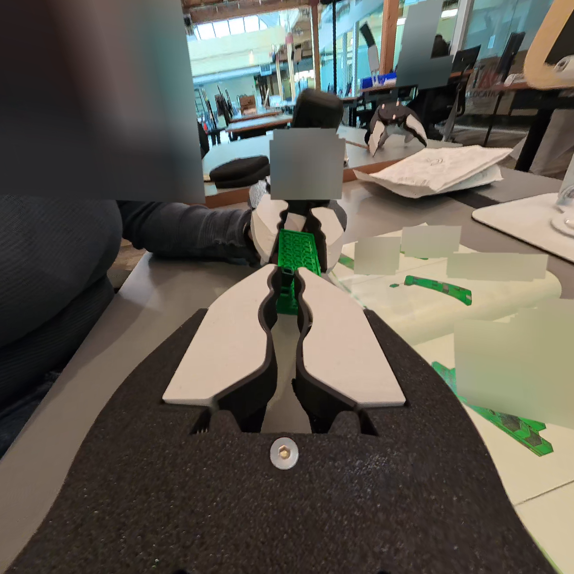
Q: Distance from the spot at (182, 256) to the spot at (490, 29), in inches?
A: around 236.5 in
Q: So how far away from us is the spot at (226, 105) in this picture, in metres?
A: around 3.606 m
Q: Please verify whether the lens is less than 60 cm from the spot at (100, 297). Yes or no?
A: yes
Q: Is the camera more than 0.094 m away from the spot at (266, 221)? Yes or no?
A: yes
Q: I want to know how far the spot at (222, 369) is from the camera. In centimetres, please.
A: around 7.1 cm
